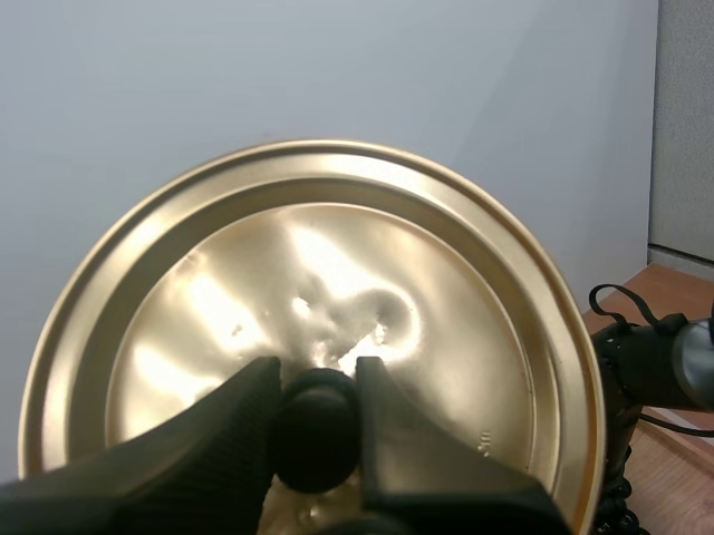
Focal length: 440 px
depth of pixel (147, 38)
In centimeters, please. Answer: 32 cm
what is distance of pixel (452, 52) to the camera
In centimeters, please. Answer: 44 cm
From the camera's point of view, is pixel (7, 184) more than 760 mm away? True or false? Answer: False
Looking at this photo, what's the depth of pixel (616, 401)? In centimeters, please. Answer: 31 cm
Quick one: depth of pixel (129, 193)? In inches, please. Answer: 14 in
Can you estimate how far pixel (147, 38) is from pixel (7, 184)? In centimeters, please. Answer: 15 cm
